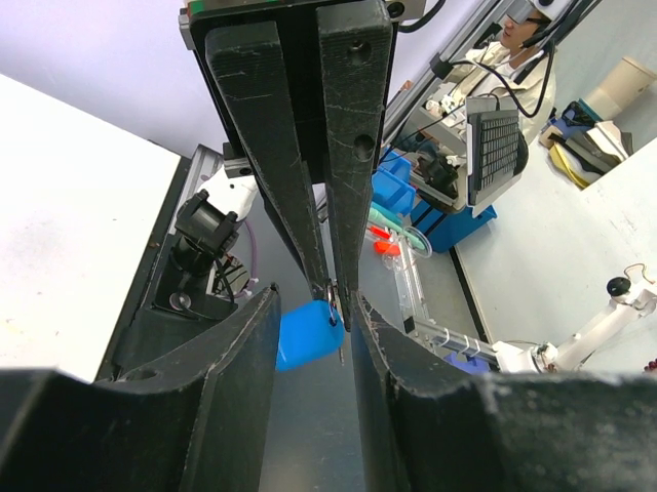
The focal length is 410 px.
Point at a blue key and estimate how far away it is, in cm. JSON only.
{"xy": [304, 338], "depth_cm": 15.7}
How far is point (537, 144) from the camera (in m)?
2.702
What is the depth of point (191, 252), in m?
0.592
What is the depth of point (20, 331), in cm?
45.1
